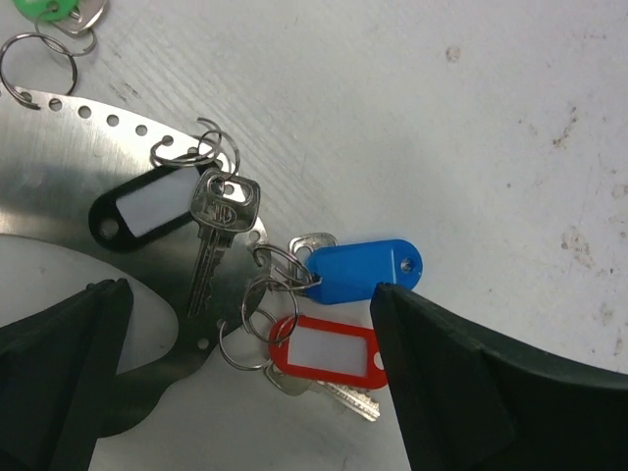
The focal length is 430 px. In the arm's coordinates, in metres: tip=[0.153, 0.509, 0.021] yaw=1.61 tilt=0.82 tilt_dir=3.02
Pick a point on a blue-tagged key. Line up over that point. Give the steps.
Blue-tagged key: at (360, 265)
Spot straight below the gripper: (245, 282)
Gap right in the image ≈ 0.043 m
Gap up in the image ≈ 0.006 m
Image right, in the arm's axes = (cos(yaw), sin(yaw)) = (cos(1.61), sin(1.61)) = (-0.039, 0.999)
Image up, in the arm's axes = (-sin(yaw), cos(yaw)) = (-0.999, -0.039)
Move = gap right · image right + gap up · image up = 0.043 · (-0.039, 0.999) + 0.006 · (-0.999, -0.039) = (-0.008, 0.043) m
Goal = tip + move = (0.153, 0.509) + (-0.008, 0.043) = (0.145, 0.552) m
Distance to move = √((-0.008)² + 0.043²) = 0.044 m
Lined up already (within 0.02 m)? 0.044 ≥ 0.02, so no
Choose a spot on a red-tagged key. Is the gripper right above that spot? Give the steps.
Red-tagged key: at (329, 352)
Spot straight below the gripper: (245, 282)
Gap right in the image ≈ 0.029 m
Gap up in the image ≈ -0.025 m
Image right, in the arm's axes = (cos(yaw), sin(yaw)) = (cos(1.61), sin(1.61)) = (-0.039, 0.999)
Image up, in the arm's axes = (-sin(yaw), cos(yaw)) = (-0.999, -0.039)
Move = gap right · image right + gap up · image up = 0.029 · (-0.039, 0.999) + (-0.025) · (-0.999, -0.039) = (0.024, 0.030) m
Goal = tip + move = (0.153, 0.509) + (0.024, 0.030) = (0.177, 0.539) m
Distance to move = √(0.024² + 0.030²) = 0.038 m
Lined up (within 0.02 m)? 0.038 ≥ 0.02, so no
